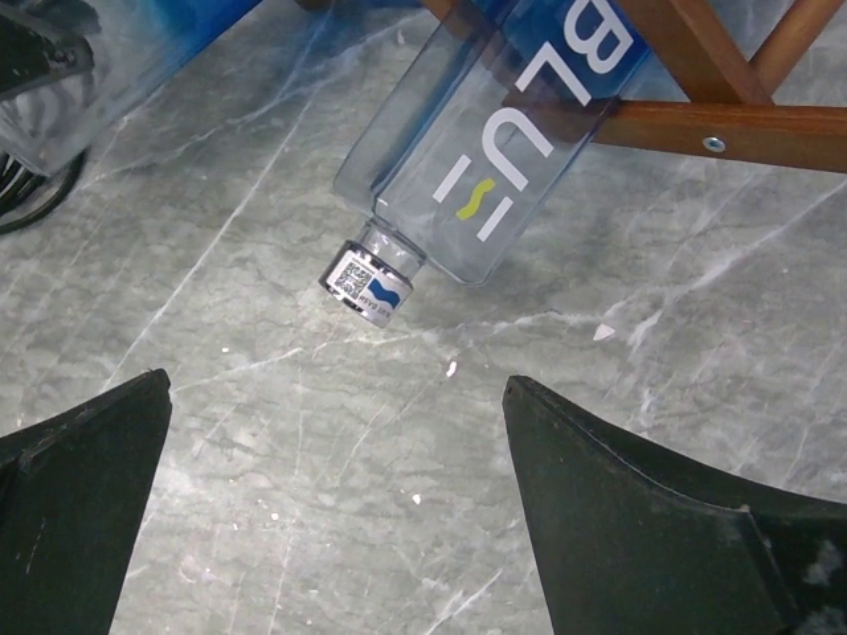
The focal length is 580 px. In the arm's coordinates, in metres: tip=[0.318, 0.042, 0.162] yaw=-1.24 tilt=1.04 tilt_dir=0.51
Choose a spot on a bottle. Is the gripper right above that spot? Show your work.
Bottle: pixel (495, 109)
Spot straight below the gripper: (433, 392)
Error right in the picture ≈ 0.042 m
Error up in the picture ≈ 0.097 m
Picture right, in the arm's axes = (cos(yaw), sin(yaw)) = (cos(-1.24), sin(-1.24)) = (0.325, -0.946)
Picture up, in the arm's axes = (-sin(yaw), cos(yaw)) = (0.946, 0.325)
Move = error right * picture right + error up * picture up = 0.042 * (0.325, -0.946) + 0.097 * (0.946, 0.325) = (0.105, -0.008) m
Target = tip + move = (0.318, 0.042) + (0.105, -0.008) = (0.423, 0.034) m
Length of the move = sqrt(0.105^2 + (-0.008)^2) = 0.105 m
Lined up (within 0.02 m)? 0.105 >= 0.02, so no
